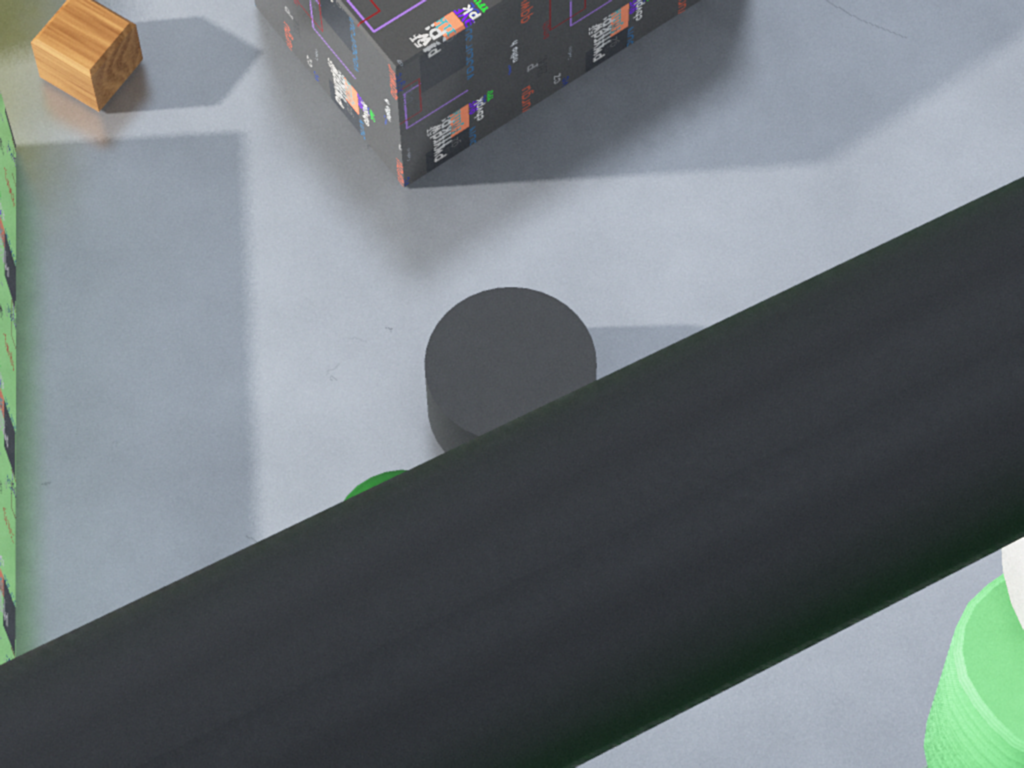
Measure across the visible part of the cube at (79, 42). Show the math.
Real size: about 2.8 cm
Opposite edges: (51, 19), (124, 81)
Size in the image = sqrt((124 - 51)^2 + (81 - 19)^2) = 96 px
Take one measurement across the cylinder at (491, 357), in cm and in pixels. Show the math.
Real size: about 4.7 cm
Opposite edges: (426, 389), (578, 316)
Size in the image = sqrt((578 - 426)^2 + (389 - 316)^2) = 169 px
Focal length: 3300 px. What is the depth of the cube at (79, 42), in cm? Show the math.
Distance = focal length * real size / size in the image = 3300 * 2.8 / 96 = 96.2 cm
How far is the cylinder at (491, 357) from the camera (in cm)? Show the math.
Distance = focal length * real size / size in the image = 3300 * 4.7 / 169 = 91.8 cm
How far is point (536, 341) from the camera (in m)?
0.90
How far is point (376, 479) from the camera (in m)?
0.88
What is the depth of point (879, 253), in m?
0.44
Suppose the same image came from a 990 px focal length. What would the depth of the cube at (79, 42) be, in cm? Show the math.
Distance = focal length * real size / size in the image = 990 * 2.8 / 96 = 28.9 cm
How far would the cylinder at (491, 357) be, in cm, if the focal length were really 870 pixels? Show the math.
Distance = focal length * real size / size in the image = 870 * 4.7 / 169 = 24.2 cm
